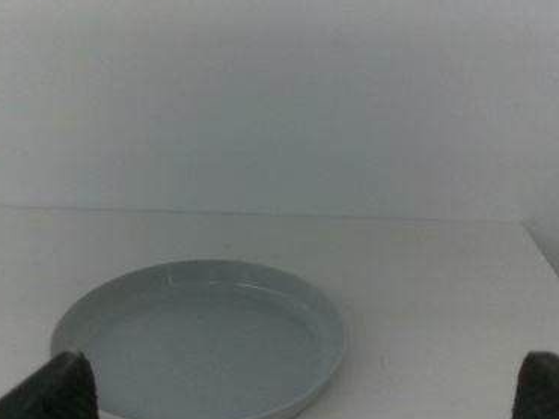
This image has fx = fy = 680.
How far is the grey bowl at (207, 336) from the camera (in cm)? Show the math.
Actual span ~ 18.4 cm
Edge pixels: (53, 352), (342, 352)
Span in pixels = 342 - 53 = 289 px
Depth = focal length * actual span / span in pixels = 680 * 18.4 / 289 = 43.3 cm
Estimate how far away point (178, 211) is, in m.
0.661
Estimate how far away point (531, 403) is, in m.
0.111
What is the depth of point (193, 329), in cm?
47.1
